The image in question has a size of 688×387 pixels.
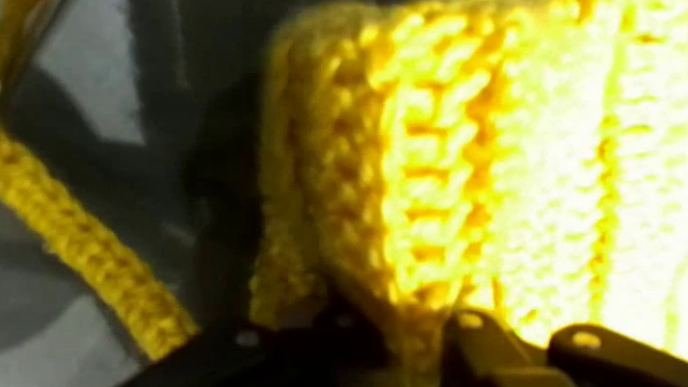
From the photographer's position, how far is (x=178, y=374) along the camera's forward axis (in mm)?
106

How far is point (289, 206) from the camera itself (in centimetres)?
14.6

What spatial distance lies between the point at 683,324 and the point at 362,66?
0.116m

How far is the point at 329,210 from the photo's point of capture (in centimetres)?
13.5

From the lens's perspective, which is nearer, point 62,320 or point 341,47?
point 341,47

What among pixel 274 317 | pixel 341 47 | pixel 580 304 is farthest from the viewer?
pixel 580 304

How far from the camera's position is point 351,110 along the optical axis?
0.129 meters

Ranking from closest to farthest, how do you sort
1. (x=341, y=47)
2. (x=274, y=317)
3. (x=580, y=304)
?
(x=341, y=47) < (x=274, y=317) < (x=580, y=304)

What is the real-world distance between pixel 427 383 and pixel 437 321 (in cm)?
1.2

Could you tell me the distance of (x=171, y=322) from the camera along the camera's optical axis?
0.149m

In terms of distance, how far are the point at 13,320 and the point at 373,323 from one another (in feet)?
0.321

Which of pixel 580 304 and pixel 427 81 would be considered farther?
pixel 580 304

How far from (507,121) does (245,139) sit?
0.070 metres

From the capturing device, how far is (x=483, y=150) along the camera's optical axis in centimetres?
13.3

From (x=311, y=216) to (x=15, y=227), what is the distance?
0.076 metres

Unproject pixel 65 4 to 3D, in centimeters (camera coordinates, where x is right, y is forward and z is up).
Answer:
(-6.1, 15.1, 4.2)

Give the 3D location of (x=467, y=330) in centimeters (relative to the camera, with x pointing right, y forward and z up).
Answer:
(2.2, 12.9, -2.4)

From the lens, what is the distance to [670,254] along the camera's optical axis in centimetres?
17.8

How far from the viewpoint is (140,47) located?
0.160 metres

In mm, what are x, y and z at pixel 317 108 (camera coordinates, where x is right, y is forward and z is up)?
(-5, 132, 16)

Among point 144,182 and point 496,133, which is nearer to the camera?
point 496,133

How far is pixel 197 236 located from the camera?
0.595ft

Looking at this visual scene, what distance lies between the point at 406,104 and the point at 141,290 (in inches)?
2.71
